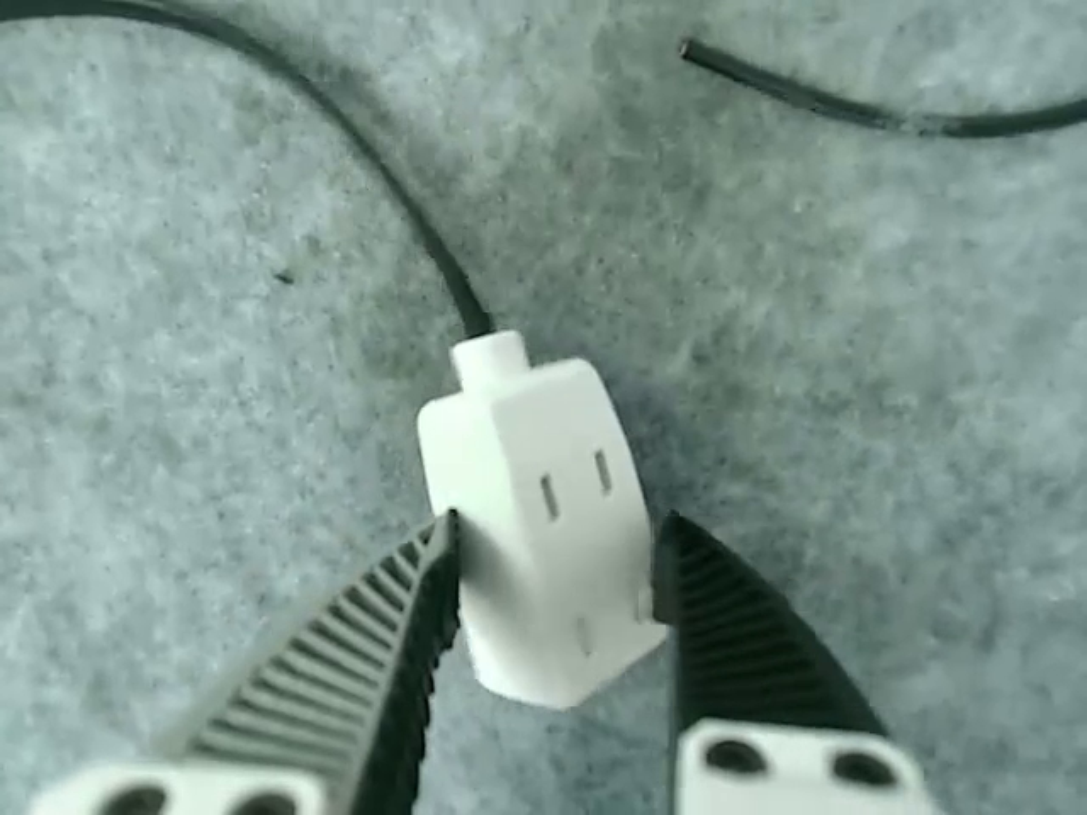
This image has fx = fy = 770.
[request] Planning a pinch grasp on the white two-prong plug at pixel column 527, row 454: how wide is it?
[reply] 2.9 cm
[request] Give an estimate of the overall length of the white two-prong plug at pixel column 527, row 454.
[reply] 5.6 cm
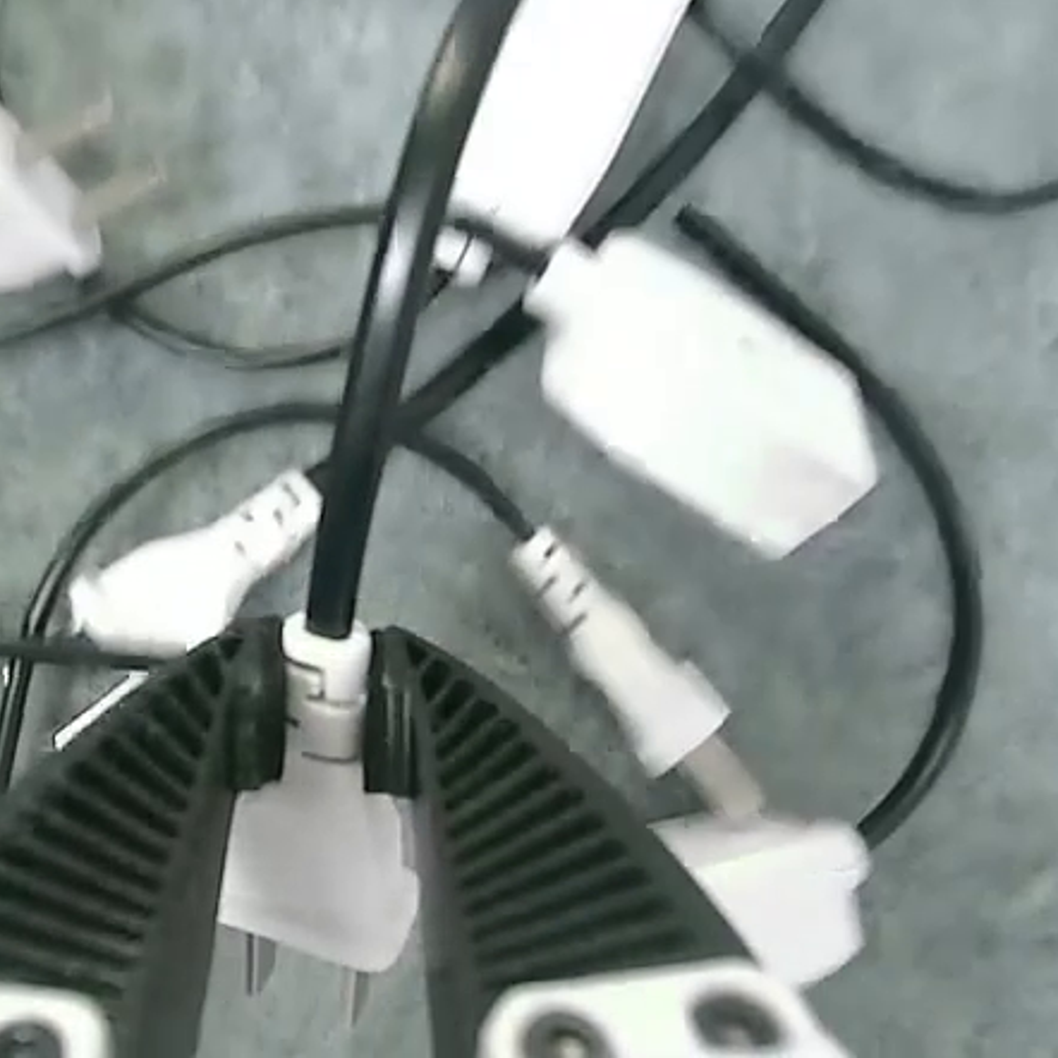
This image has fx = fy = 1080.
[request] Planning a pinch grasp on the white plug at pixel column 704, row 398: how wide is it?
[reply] 3.3 cm
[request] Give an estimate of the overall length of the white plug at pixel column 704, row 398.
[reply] 5.7 cm
